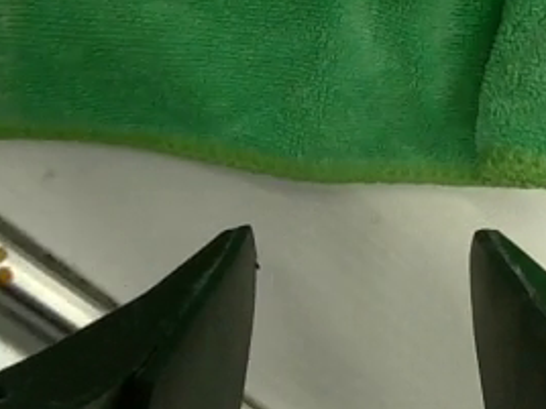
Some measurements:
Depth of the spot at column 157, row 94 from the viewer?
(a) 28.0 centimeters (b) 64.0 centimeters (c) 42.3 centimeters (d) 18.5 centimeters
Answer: (d)
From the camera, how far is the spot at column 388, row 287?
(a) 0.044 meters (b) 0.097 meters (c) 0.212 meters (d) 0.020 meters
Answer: (c)
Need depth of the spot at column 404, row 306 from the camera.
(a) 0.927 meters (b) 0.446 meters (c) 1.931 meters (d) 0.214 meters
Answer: (d)
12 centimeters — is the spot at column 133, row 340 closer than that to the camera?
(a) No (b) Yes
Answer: (b)
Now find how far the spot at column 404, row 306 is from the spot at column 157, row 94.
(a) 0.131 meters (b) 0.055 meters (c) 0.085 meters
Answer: (c)
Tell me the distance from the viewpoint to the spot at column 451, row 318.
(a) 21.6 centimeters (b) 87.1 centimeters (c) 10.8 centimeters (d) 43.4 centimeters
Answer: (a)
